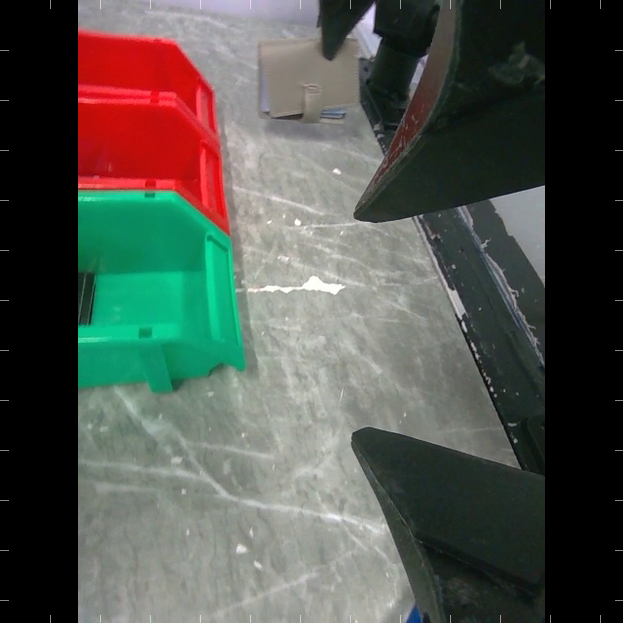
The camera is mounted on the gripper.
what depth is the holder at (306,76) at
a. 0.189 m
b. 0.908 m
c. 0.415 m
c
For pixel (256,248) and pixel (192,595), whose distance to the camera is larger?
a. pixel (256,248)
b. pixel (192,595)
a
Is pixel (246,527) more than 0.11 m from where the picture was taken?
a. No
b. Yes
b
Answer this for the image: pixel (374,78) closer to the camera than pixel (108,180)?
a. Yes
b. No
b
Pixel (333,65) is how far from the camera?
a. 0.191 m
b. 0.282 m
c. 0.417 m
c
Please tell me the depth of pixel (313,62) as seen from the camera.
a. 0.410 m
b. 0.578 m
a
